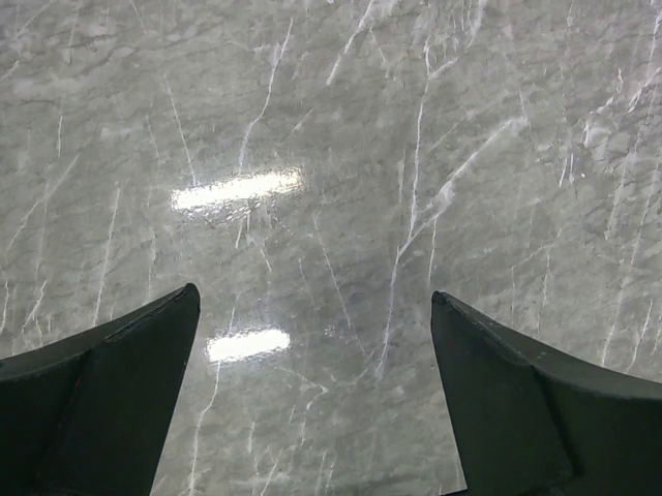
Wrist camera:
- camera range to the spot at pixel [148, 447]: 110 mm
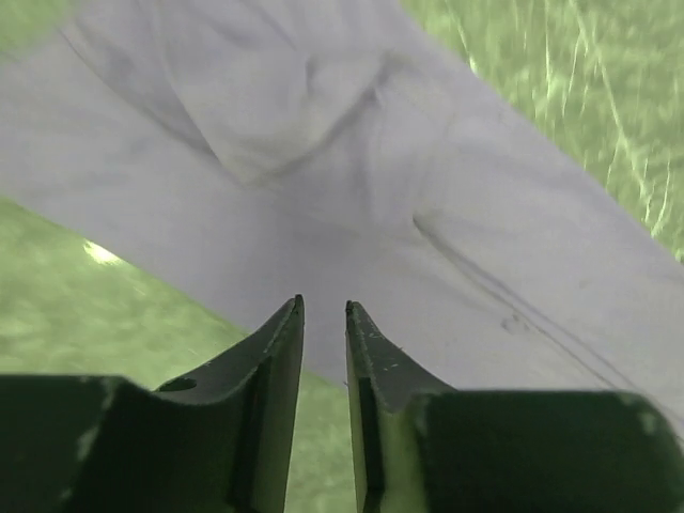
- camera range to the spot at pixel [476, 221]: 297 mm
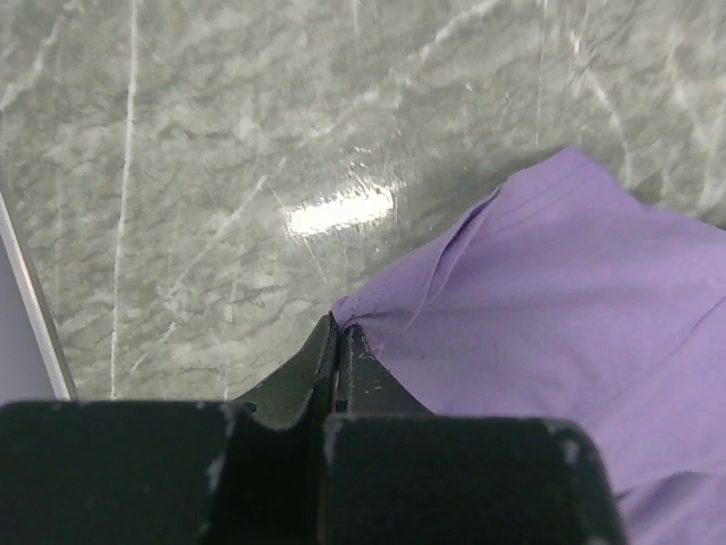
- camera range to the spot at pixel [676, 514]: 234 mm
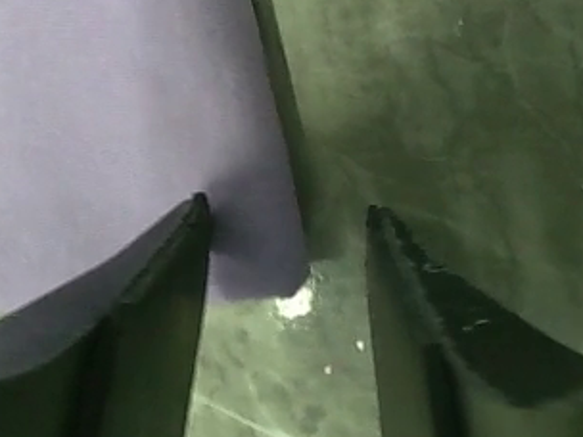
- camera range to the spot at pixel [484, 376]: 71 mm
